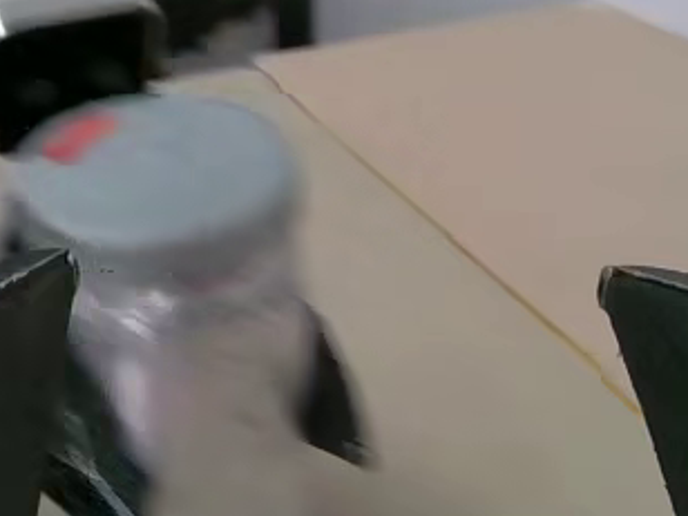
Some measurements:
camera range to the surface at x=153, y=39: 20 cm
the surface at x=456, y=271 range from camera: 51 cm
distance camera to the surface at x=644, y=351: 10 cm
